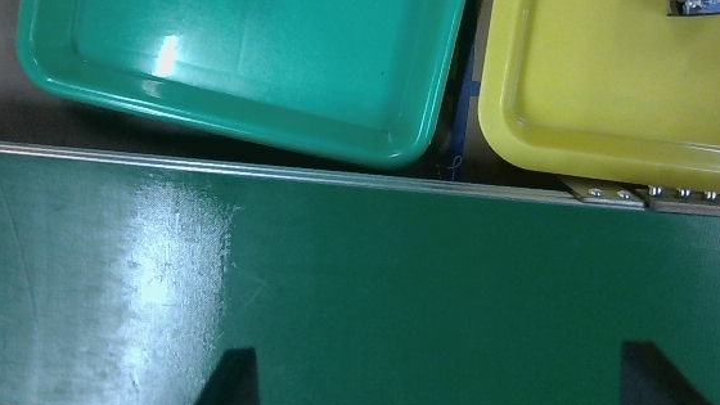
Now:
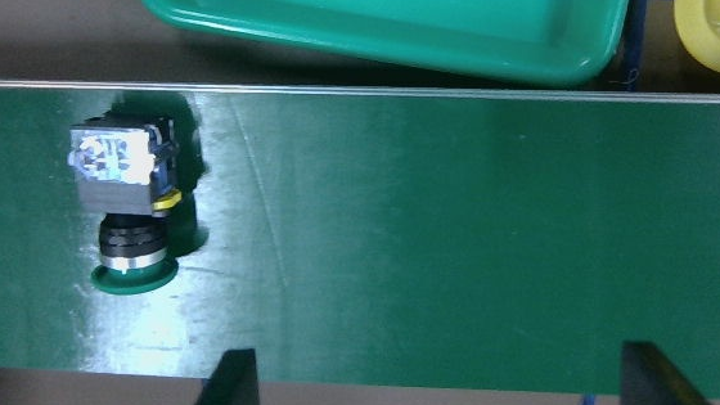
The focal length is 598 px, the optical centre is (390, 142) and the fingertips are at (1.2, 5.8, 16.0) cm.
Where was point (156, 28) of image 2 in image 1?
[42, 93]
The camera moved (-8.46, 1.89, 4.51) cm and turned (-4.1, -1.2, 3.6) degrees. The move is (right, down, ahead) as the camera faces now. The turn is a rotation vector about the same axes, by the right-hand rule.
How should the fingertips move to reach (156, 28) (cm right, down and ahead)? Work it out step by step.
Same point in image 1: (42, 93)
Lens distortion: small
With the camera's turn undone = (42, 93) rotated by (4.1, 1.2, -3.6) degrees = (52, 72)
Parallax in x = 52 - 156 = -104 px
Pixels from centre = 52 - 390 = -338 px
Depth = (focal length · move right - pixels from centre · move ahead) / parallax = (598 · (-8.46) - (-338) · 4.51) / (-104) = (-5059.08 - (-1524.38)) / (-104) = -3534.7 / (-104) = 34.0 cm
Right of the camera = (x - centre x) · depth / focal length = (156 - 390) · 34.0 / 598 = -13.3 cm
Down from the camera = (y - centre y) · depth / focal length = (28 - 142) · 34.0 / 598 = -6.5 cm
Offset = (right, down, depth) - fingertips = (-13.3, -6.5, 34.0) - (1.2, 5.8, 16.0) = (-14.5, -12.3, 18.0) cm
Is that point where the fingertips would close? no
